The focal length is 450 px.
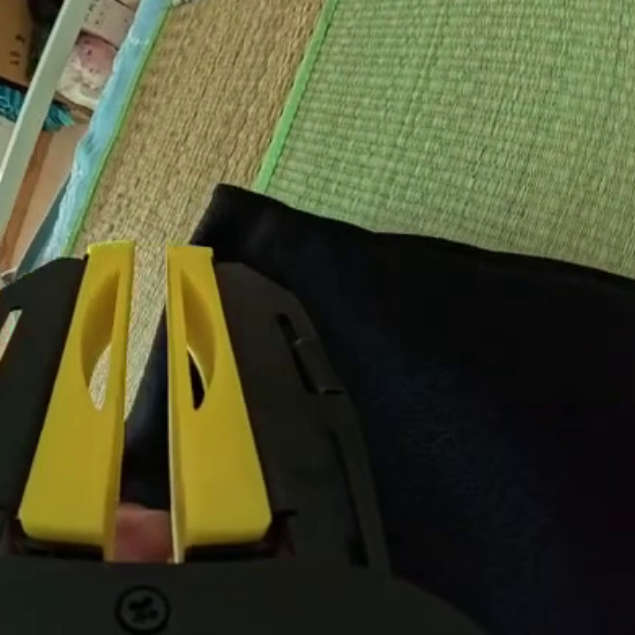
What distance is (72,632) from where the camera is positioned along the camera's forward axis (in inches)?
1.61

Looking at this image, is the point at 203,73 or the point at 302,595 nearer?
the point at 302,595

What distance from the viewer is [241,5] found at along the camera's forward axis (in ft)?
1.434

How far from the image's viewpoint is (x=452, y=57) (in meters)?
0.291

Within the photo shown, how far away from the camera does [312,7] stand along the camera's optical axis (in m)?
0.372

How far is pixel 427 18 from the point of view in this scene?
303mm

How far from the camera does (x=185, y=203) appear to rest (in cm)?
44.5

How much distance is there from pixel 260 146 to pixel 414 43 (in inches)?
6.41

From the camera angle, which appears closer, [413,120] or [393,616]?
[393,616]

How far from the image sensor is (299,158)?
0.362 meters

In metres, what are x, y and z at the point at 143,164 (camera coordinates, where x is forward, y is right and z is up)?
(0.506, -0.206, 0.187)

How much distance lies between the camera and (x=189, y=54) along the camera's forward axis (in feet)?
1.586

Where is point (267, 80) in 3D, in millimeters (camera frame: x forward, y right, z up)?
(401, -37, 224)

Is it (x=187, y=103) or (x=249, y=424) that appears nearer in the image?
(x=249, y=424)

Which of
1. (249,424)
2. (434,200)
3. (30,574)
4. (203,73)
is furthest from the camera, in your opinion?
(203,73)

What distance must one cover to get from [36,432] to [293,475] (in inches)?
1.65

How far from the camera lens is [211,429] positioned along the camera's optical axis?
2.91 inches

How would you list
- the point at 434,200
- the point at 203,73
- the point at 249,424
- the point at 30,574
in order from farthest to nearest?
the point at 203,73, the point at 434,200, the point at 249,424, the point at 30,574

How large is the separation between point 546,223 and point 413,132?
0.112 metres

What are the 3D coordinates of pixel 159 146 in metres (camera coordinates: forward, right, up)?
(0.490, -0.179, 0.202)

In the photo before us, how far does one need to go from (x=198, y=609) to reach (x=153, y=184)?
0.509 metres

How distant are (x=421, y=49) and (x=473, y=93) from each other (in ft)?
0.193

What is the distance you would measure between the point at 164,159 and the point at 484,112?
1.168ft
